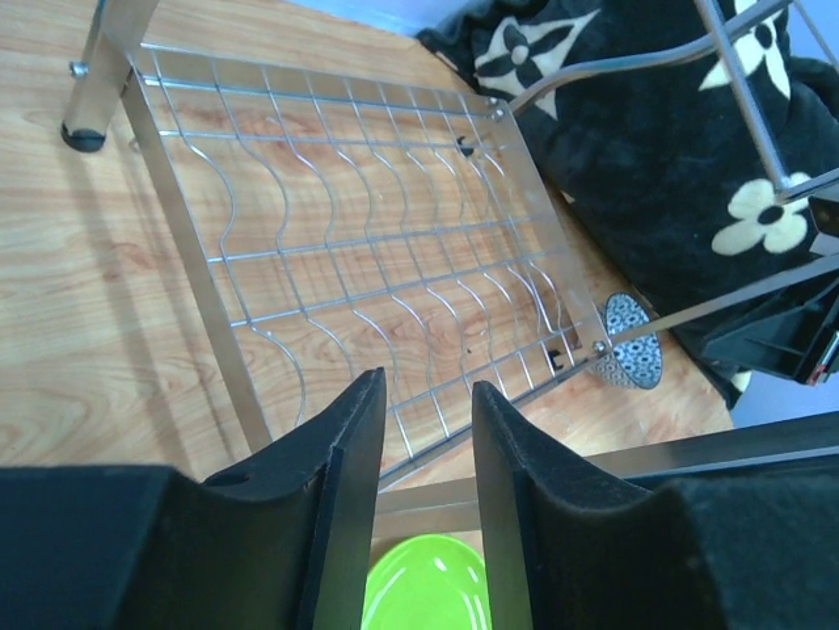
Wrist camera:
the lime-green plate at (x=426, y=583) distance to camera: 36.8 cm
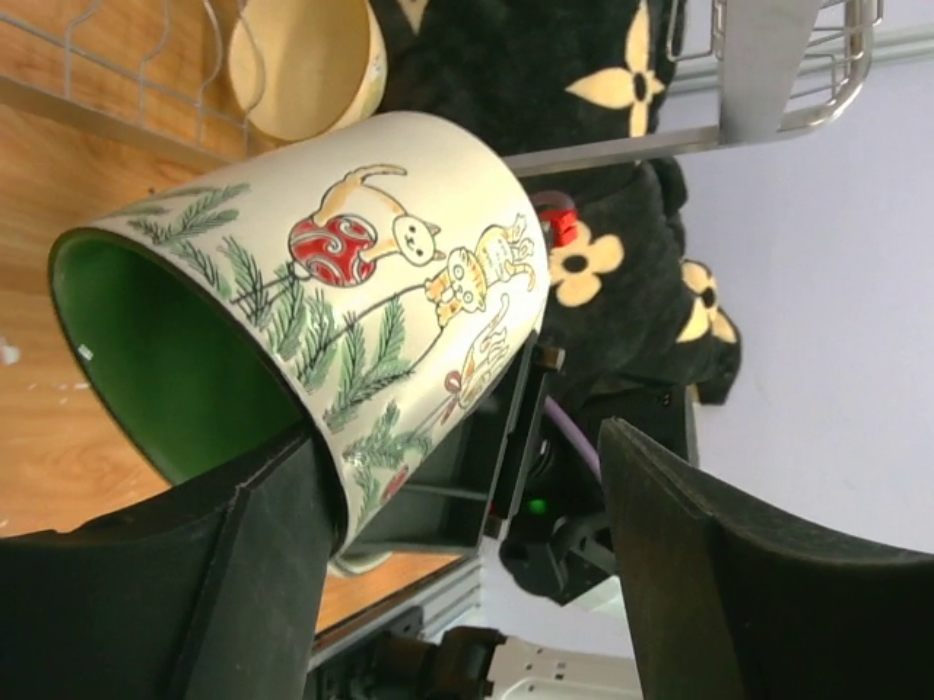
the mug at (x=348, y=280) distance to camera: 12.5 cm
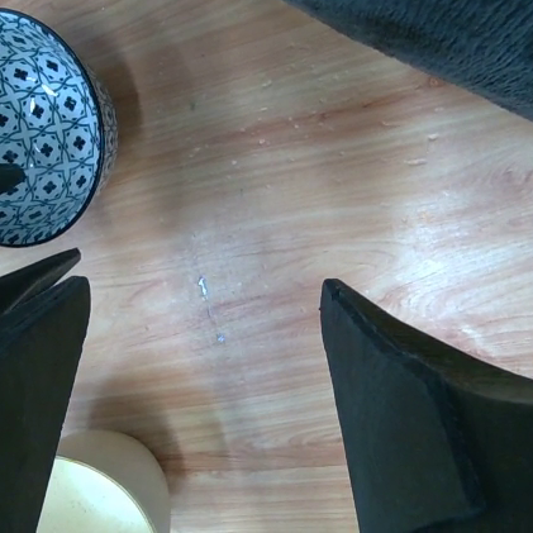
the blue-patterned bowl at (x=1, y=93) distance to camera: 28.0 cm
